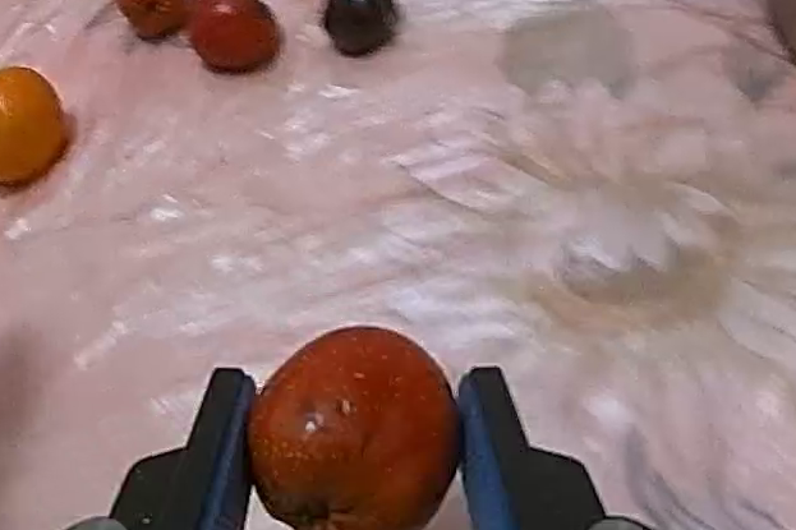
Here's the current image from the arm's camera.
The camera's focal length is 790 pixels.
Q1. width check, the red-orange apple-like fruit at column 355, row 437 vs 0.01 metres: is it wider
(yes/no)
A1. yes

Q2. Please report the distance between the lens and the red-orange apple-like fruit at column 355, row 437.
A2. The depth is 10.0 centimetres.

